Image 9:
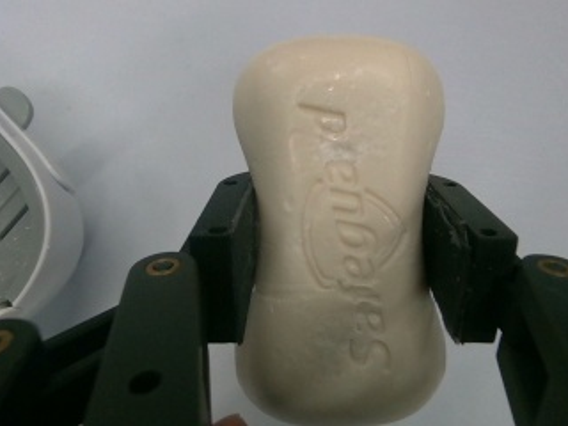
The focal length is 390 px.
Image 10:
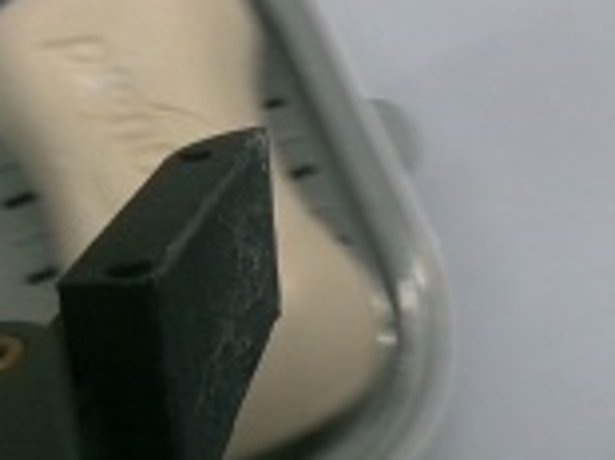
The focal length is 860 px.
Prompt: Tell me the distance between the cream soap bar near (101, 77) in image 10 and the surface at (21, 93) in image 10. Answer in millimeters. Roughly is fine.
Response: Around 14 millimetres, point to point.

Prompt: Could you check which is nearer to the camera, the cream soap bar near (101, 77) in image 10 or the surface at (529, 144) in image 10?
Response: The cream soap bar near (101, 77) in image 10 is nearer.

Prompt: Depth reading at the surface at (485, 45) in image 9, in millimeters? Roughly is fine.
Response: 210 millimetres, roughly.

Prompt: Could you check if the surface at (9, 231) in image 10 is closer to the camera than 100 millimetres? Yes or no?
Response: no

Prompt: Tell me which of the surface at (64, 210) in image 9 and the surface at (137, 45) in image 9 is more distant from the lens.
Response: The surface at (137, 45) in image 9, by depth.

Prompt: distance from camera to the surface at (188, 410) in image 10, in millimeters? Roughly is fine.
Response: Approximately 84 millimetres.

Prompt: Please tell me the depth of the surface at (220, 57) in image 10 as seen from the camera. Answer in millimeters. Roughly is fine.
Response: 164 millimetres.

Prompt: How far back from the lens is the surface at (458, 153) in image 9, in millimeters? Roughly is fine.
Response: Somewhere near 197 millimetres.

